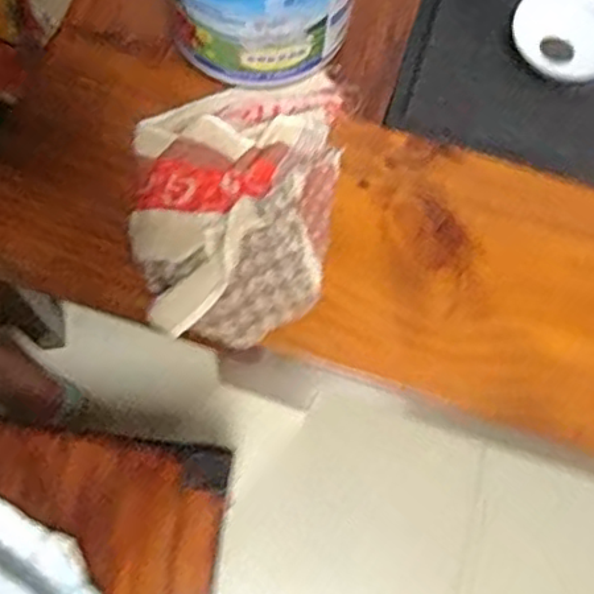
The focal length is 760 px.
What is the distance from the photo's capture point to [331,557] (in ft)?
4.834

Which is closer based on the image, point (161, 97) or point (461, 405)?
point (461, 405)

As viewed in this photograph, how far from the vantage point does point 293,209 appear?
1.737 ft

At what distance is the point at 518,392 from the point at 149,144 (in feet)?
1.022

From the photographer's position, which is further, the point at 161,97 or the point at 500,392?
the point at 161,97

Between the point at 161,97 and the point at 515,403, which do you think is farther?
the point at 161,97

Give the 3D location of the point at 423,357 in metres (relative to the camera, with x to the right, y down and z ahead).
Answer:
(0.083, 0.038, 0.526)

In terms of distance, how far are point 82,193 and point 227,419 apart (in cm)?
79.6

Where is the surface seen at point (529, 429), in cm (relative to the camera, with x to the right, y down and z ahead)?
(15.0, 8.4, 52.3)

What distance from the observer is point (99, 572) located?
2.534 feet

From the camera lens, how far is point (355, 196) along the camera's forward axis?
1.845ft

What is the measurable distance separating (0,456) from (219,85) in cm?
47.4

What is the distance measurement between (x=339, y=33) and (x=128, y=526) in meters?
0.528

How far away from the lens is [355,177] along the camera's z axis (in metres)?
0.565

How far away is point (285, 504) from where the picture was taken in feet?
4.985

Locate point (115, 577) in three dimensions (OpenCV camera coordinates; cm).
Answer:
(-18.0, 27.2, 77.3)

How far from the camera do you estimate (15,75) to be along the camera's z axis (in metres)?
0.666

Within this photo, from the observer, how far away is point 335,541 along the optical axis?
1488 mm

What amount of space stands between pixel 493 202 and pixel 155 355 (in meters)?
0.859

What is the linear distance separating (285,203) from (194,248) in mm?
72

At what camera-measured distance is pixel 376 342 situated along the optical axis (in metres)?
0.530
